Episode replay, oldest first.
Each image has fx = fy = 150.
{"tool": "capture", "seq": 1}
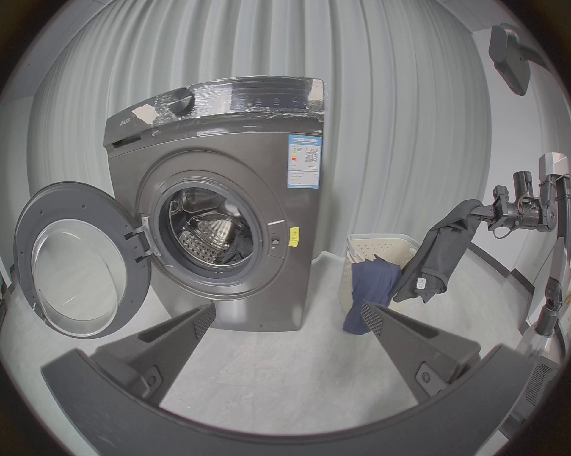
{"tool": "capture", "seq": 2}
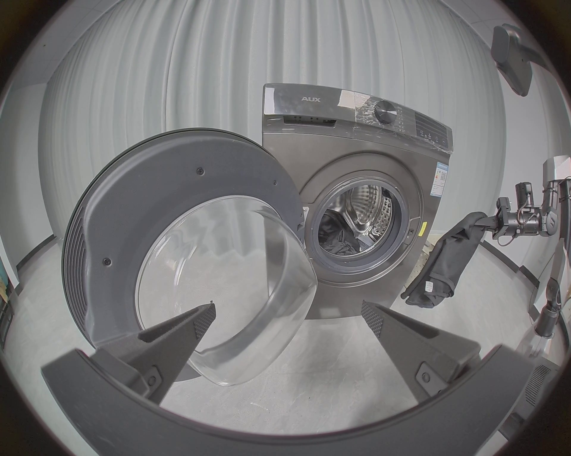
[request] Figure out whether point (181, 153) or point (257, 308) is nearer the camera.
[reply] point (181, 153)
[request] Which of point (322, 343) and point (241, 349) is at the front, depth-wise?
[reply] point (241, 349)
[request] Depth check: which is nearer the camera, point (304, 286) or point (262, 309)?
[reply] point (304, 286)
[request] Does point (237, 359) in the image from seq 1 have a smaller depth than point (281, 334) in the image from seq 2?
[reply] nope
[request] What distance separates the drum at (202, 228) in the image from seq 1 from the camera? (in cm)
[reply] approx. 69.7 cm
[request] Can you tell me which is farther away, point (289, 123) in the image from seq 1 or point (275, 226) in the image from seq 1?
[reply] point (275, 226) in the image from seq 1
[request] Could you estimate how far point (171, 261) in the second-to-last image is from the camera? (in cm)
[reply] approx. 40.8 cm
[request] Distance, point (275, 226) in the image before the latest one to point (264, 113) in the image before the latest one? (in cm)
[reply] approx. 24.4 cm
